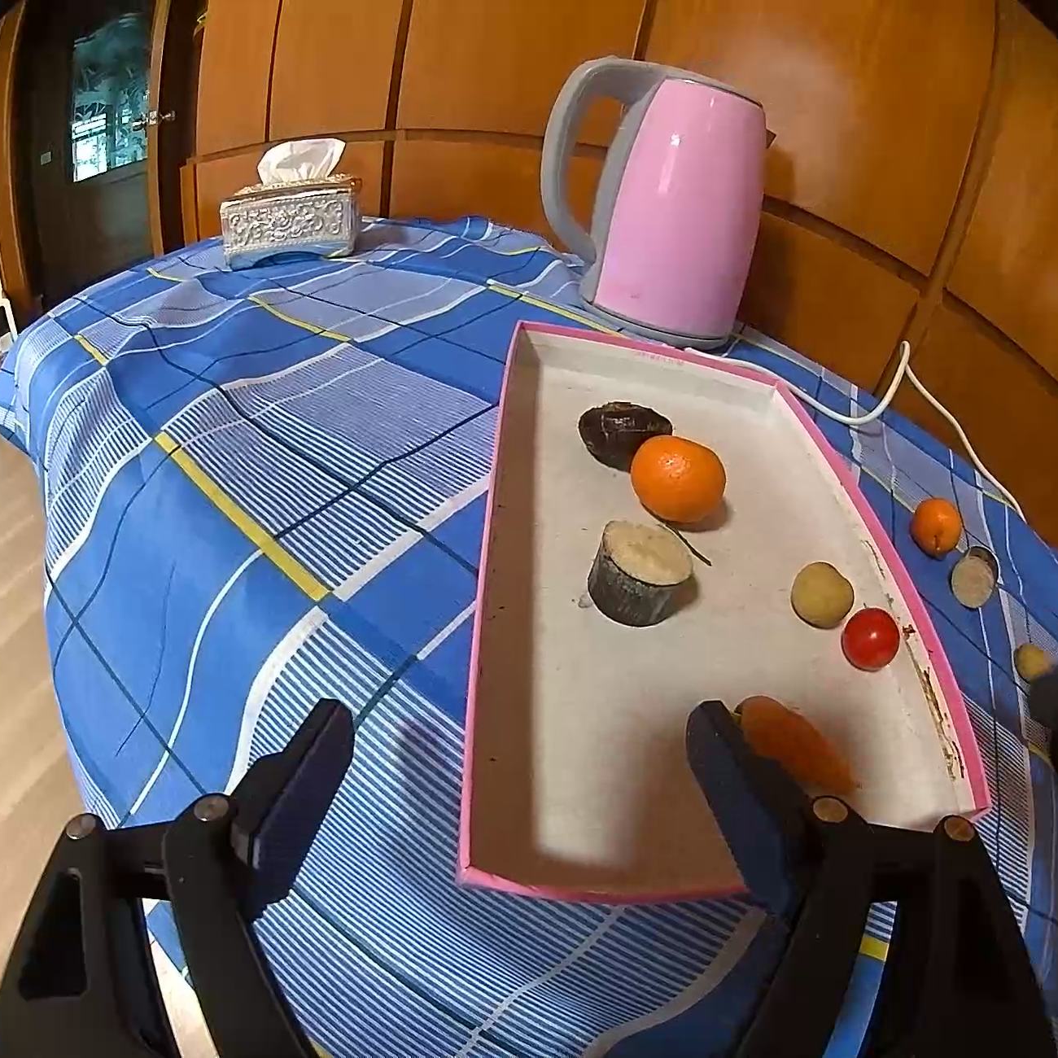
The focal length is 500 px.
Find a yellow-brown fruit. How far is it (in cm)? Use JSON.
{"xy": [822, 595], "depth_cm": 17.4}
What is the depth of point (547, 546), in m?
0.194
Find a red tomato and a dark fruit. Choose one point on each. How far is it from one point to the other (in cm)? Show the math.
Red tomato: pixel (871, 640), depth ≈ 16.4 cm
Dark fruit: pixel (621, 432), depth ≈ 21.5 cm
Gap across the image ≈ 13.1 cm
Depth gap = 21.5 - 16.4 = 5.1 cm
Distance = √(gap across the image² + depth gap²) = √(13.1² + 5.1²) = 14.1 cm
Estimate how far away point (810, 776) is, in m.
0.130
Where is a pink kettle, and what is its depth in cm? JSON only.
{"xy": [678, 220], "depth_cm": 29.4}
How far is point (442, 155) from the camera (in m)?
0.532
